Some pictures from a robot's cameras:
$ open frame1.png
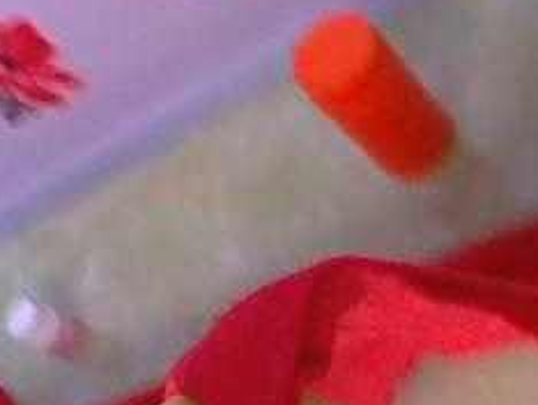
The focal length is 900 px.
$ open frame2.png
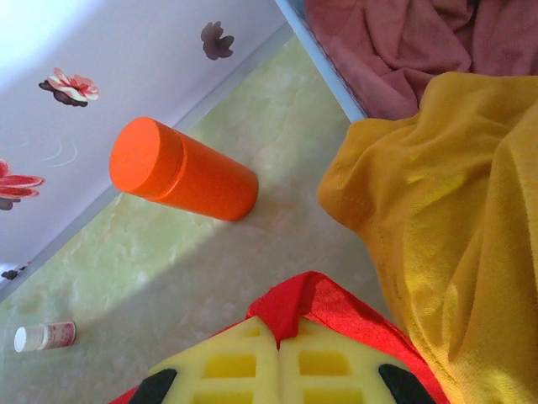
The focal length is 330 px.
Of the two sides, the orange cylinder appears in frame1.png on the right.
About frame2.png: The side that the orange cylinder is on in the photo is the left.
